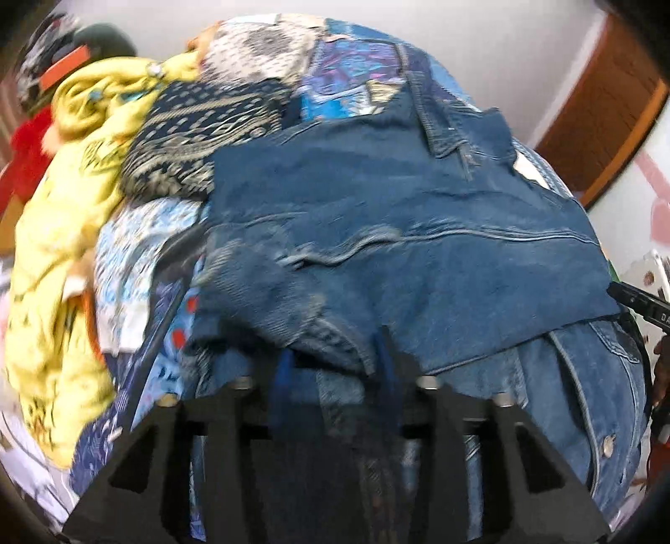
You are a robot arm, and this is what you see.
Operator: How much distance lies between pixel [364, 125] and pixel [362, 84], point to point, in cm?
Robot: 17.4 centimetres
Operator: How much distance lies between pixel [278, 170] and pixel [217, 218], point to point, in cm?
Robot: 6.9 centimetres
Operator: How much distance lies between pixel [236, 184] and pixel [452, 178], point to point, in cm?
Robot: 20.3 centimetres
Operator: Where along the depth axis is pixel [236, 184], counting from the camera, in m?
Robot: 0.200 metres
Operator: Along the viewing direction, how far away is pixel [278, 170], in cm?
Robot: 21.2 centimetres
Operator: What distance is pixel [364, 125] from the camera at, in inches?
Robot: 9.5 inches
